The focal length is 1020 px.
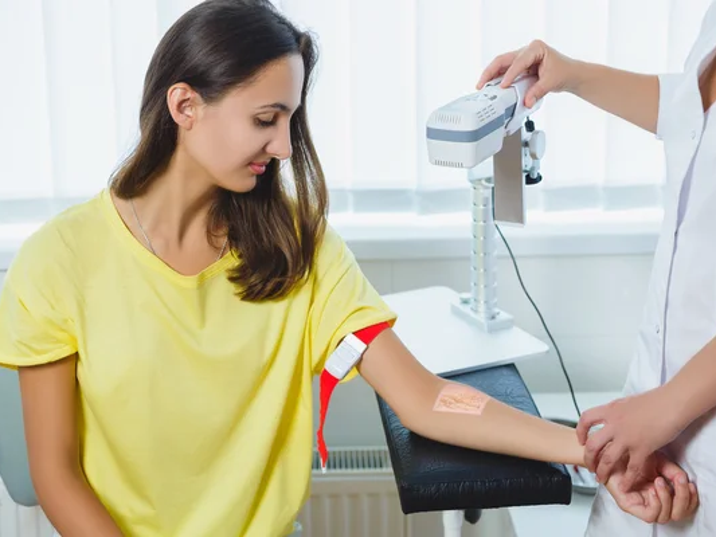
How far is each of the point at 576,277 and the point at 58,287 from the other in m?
1.17

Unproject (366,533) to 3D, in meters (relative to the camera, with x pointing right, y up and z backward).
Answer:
(0.02, -0.55, -2.13)

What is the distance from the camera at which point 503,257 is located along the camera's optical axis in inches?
84.0

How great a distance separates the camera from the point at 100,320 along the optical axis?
1386 millimetres

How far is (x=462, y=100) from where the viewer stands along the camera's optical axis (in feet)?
4.23

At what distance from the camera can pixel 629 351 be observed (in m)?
2.20

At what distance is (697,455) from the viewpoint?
120cm

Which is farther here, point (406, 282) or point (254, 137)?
point (406, 282)

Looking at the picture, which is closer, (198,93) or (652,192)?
(198,93)

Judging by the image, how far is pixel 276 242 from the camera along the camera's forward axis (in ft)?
4.80

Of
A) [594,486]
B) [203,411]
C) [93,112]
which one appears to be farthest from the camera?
[93,112]

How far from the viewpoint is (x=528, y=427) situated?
1.29 m

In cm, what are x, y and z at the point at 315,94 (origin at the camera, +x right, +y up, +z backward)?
(-9, 35, -209)

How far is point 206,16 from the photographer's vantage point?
1.33 metres

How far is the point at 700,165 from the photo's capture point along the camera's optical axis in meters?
1.16

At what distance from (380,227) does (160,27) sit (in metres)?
0.60

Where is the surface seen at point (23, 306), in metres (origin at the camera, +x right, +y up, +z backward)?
(-0.45, -0.05, -1.36)

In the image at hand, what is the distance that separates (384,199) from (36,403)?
97 centimetres

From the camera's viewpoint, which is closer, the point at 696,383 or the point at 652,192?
the point at 696,383

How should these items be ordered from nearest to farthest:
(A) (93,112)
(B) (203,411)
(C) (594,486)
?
(B) (203,411), (C) (594,486), (A) (93,112)

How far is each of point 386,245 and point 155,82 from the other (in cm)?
82

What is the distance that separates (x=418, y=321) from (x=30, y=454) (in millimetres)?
695

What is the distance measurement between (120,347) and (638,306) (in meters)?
1.21
